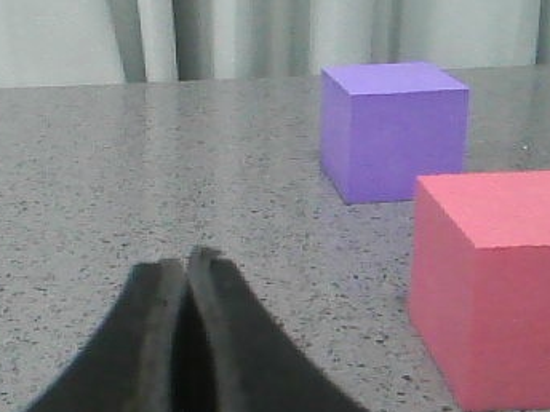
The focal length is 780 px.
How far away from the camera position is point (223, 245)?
372 millimetres

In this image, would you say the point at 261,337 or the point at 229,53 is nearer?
the point at 261,337

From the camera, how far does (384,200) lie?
16.52 inches

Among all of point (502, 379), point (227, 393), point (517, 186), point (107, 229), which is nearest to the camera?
point (227, 393)

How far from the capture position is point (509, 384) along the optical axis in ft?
0.867

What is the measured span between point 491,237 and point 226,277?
16.0 cm

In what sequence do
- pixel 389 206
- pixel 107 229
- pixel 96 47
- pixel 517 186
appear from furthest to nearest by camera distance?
pixel 96 47 → pixel 389 206 → pixel 107 229 → pixel 517 186

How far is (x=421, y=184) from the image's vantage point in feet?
0.957

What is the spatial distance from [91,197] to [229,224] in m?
0.084

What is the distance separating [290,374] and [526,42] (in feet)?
2.167

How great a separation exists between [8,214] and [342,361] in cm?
20.2

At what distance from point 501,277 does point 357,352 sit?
68 millimetres

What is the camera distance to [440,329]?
11.18 inches

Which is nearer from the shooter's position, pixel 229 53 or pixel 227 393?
pixel 227 393

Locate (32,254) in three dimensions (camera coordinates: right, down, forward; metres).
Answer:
(-0.113, 0.023, 0.360)

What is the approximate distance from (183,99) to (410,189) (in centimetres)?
24.1

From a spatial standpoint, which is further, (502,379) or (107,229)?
(107,229)

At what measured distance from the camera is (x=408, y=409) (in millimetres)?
267

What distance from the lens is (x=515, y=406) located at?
0.880 ft

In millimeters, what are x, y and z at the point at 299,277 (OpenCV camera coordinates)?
(10, 30, 346)

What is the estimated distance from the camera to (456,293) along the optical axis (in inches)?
10.42

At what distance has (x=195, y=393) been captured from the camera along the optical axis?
9.7 centimetres

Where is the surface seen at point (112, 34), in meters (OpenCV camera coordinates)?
(-0.133, -0.142, 0.629)
